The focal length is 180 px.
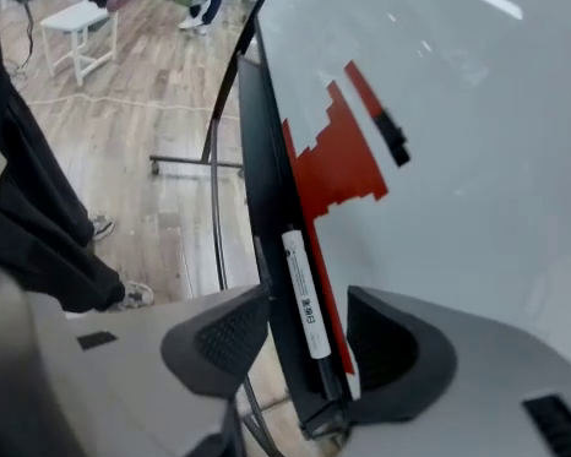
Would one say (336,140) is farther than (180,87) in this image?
No

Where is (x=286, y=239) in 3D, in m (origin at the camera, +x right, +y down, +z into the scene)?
(0.000, 0.009, 0.156)

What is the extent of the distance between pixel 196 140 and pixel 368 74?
1231 mm

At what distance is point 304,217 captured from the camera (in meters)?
0.169

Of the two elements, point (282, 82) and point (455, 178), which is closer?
point (455, 178)

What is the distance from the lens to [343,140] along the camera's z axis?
0.120 metres

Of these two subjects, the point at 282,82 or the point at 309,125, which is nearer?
the point at 309,125

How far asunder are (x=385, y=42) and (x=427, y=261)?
14.3 centimetres

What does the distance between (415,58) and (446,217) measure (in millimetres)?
94

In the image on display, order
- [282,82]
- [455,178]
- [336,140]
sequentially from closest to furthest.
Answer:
[455,178]
[336,140]
[282,82]

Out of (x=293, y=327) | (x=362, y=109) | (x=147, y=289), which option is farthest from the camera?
(x=147, y=289)

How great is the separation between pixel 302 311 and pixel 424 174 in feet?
0.422

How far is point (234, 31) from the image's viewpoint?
1634 mm

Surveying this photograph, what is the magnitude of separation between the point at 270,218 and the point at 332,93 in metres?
0.120

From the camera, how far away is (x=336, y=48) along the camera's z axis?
111 millimetres

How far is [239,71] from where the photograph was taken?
20.6cm

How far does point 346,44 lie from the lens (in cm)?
10.1

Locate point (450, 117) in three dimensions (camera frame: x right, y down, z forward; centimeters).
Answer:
(7.9, -5.1, 5.8)

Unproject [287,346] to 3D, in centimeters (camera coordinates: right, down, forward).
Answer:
(0.0, 9.5, 14.2)

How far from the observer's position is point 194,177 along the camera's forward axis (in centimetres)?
98.4

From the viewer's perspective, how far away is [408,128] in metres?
0.078

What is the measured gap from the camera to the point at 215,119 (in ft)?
2.221
